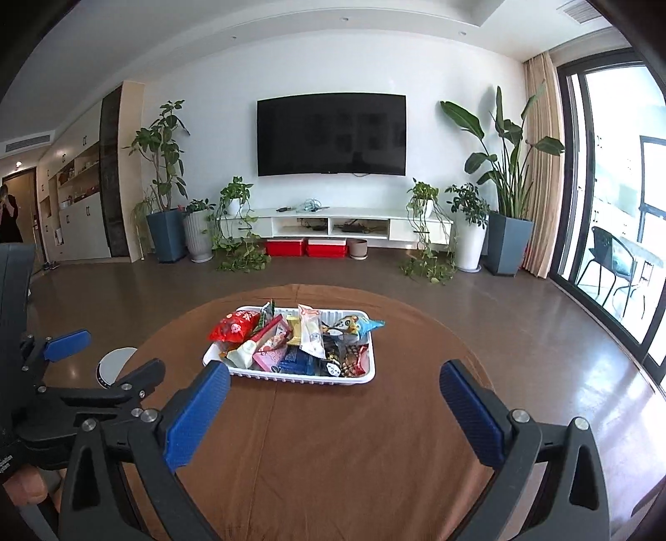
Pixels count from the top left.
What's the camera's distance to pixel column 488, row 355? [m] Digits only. 1.162
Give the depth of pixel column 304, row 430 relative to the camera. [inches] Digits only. 12.1
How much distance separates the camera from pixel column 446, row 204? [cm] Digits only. 217.4
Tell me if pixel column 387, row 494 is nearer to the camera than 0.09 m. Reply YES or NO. NO
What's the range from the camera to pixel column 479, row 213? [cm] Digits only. 191.8
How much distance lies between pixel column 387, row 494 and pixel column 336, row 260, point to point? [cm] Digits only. 215.7
